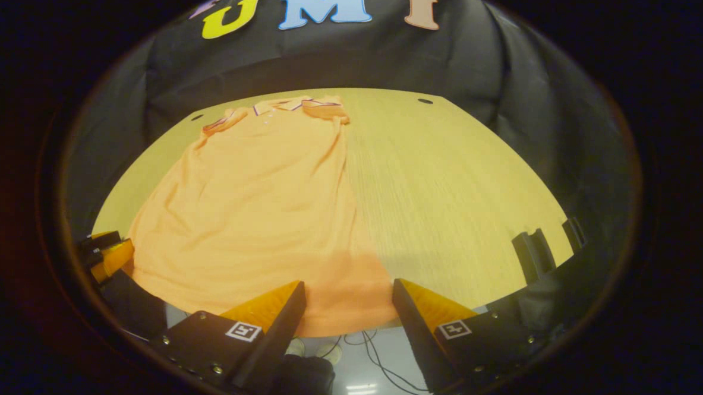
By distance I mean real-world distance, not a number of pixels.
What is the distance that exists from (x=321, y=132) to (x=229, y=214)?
0.230 metres

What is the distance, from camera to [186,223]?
17.7 centimetres

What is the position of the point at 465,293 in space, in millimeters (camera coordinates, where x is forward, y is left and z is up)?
(140, -114, -107)

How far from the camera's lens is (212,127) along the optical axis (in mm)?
324

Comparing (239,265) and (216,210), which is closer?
(239,265)

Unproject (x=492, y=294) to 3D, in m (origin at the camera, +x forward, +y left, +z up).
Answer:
(0.133, -0.151, -0.115)

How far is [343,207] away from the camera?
0.703 ft

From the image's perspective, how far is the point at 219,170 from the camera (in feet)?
0.833

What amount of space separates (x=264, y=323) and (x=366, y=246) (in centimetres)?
12.6

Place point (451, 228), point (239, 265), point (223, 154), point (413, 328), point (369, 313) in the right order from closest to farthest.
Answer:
point (413, 328)
point (369, 313)
point (239, 265)
point (451, 228)
point (223, 154)

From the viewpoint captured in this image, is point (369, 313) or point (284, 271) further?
point (284, 271)

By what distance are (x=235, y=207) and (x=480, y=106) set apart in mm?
913

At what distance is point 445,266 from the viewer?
0.164m

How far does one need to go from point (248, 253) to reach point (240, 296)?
0.052m

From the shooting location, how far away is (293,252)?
172 mm

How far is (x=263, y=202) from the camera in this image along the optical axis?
0.699 ft

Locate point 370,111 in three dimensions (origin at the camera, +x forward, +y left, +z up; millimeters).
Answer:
(428, -48, 244)

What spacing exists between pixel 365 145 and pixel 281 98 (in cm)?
45.0

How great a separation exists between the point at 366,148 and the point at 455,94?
2.150 ft

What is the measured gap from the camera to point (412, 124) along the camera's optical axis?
0.385 metres

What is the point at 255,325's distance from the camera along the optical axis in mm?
70

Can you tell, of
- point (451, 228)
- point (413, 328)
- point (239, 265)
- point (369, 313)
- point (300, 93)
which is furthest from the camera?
point (300, 93)

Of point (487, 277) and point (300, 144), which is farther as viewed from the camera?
point (300, 144)
